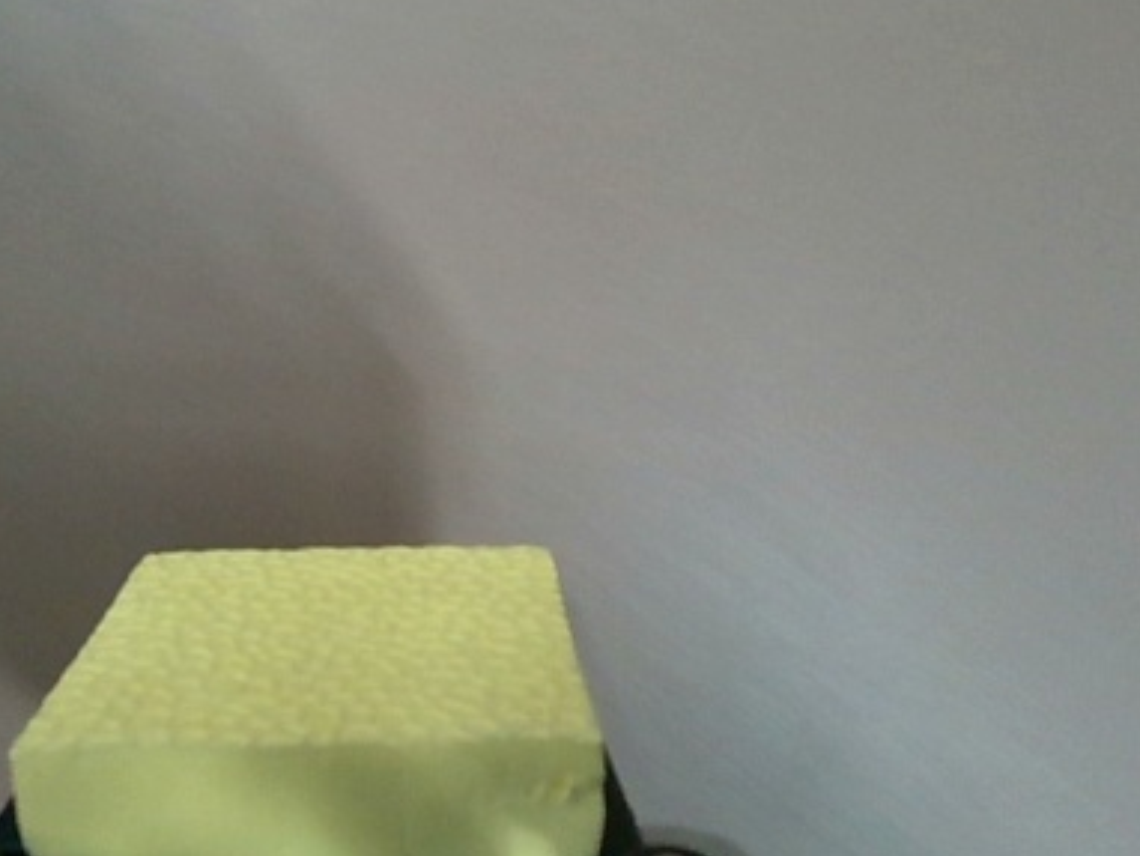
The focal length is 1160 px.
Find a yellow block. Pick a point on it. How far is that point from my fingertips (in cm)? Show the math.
Where the fingertips would meet: pixel (336, 798), depth ≈ 16.4 cm
Yellow block: pixel (311, 782), depth ≈ 11.4 cm
Forward = object depth − fingertip depth = 11.4 − 16.4 = -5.0 cm
Right of the fingertips ≈ 0.1 cm
Down from the fingertips ≈ -2.1 cm
Total distance = √(forward² + right² + down²) = √((-5.0)² + 0.1² + (-2.1)²) = 5.4 cm
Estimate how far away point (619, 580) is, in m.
0.211
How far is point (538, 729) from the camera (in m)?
0.115
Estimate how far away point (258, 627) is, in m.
0.140
